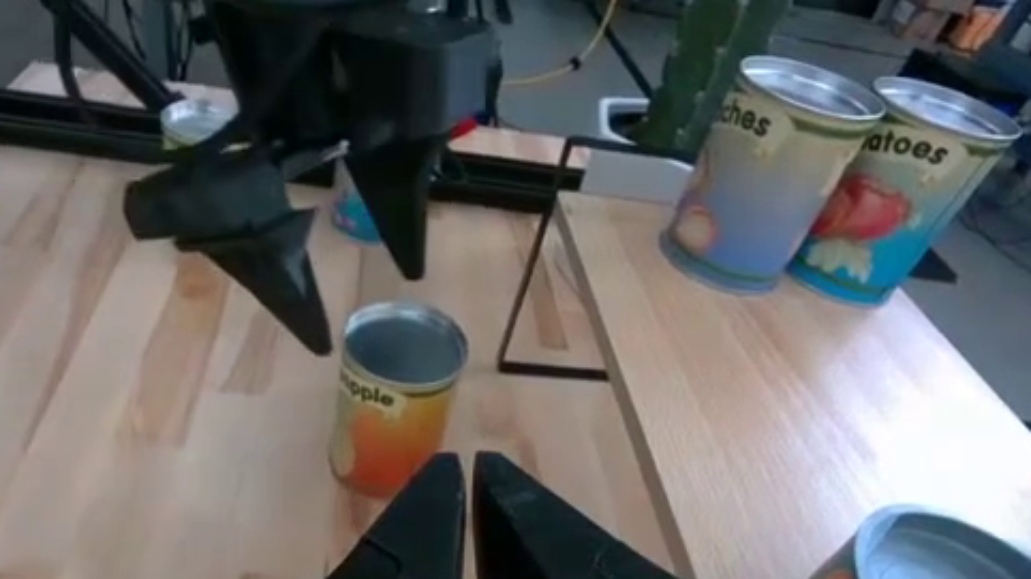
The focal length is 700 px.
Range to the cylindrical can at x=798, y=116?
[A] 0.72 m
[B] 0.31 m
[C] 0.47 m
B
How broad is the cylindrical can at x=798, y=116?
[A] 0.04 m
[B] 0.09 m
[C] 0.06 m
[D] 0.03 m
C
